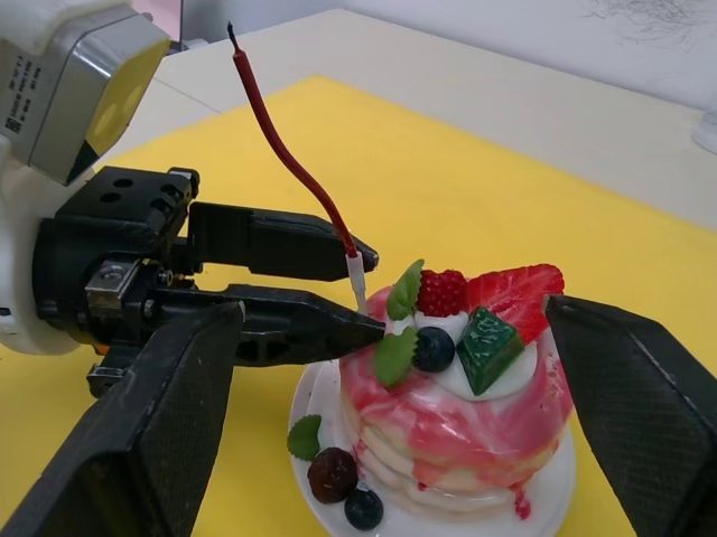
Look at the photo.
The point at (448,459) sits 5.2 in from the camera.
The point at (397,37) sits 27.2 in from the camera.
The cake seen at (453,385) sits 5.2 in from the camera.
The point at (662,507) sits 2.6 in from the camera.
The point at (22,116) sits 4.1 in from the camera.
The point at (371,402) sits 5.6 in from the camera.
